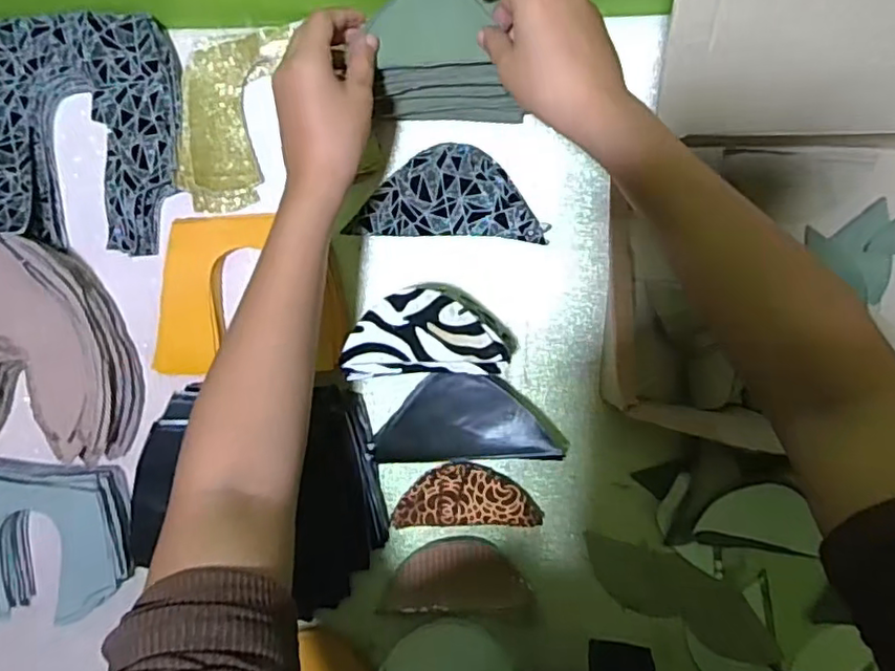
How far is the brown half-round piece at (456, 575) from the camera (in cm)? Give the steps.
Edges: (382, 593), (533, 597)
True size: about 12.4 cm
Apparent size = sqrt((533 - 382)^2 + (597 - 593)^2) = 151 px
Focal length: about 650 px
Depth = focal length * true size / apparent size = 650 * 12.4 / 151 = 53.4 cm
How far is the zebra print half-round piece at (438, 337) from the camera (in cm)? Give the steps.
Edges: (342, 347), (516, 340)
True size: about 12.6 cm
Apparent size = sqrt((516 - 342)^2 + (347 - 340)^2) = 174 px
Depth = focal length * true size / apparent size = 650 * 12.6 / 174 = 47.1 cm
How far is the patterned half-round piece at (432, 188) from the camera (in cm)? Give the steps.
Edges: (342, 230), (547, 240)
True size: about 16.7 cm
Apparent size = sqrt((547 - 342)^2 + (240 - 230)^2) = 205 px
Depth = focal length * true size / apparent size = 650 * 16.7 / 205 = 53.0 cm
